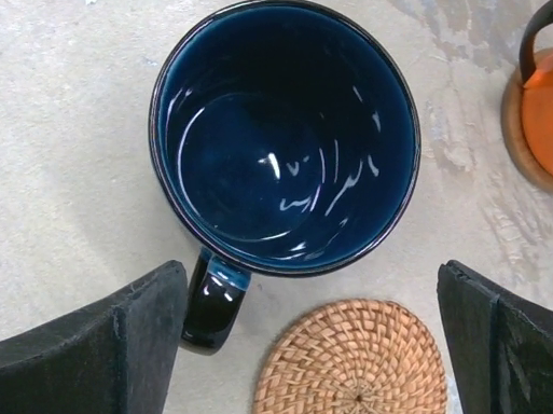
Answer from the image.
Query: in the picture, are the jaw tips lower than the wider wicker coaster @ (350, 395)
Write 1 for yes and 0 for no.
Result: 0
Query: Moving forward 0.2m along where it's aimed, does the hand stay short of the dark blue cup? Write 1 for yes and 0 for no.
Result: 0
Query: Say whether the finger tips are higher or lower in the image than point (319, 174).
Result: lower
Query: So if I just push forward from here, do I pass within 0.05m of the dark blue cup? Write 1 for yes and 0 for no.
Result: 1
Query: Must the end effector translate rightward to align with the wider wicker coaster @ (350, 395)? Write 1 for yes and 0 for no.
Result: 1
